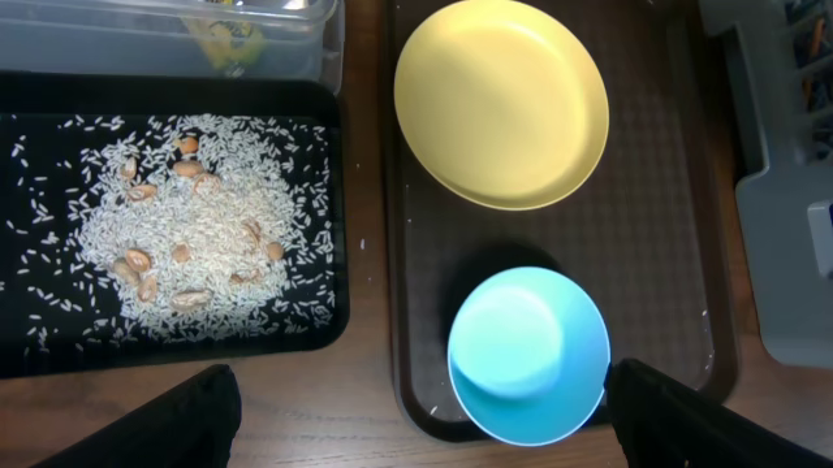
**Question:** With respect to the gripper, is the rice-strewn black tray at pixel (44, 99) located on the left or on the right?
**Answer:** left

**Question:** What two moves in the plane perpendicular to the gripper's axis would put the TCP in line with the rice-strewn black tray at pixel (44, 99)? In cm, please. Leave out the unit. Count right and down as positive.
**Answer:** -25.2, -3.0

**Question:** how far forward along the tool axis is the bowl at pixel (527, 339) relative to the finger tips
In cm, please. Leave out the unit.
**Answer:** 18.8

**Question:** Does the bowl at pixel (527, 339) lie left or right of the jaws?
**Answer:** right

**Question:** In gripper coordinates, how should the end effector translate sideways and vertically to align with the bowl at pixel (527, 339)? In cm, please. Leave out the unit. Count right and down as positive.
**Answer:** 8.4, 14.5

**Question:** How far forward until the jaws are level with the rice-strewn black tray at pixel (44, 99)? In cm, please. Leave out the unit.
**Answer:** 22.2

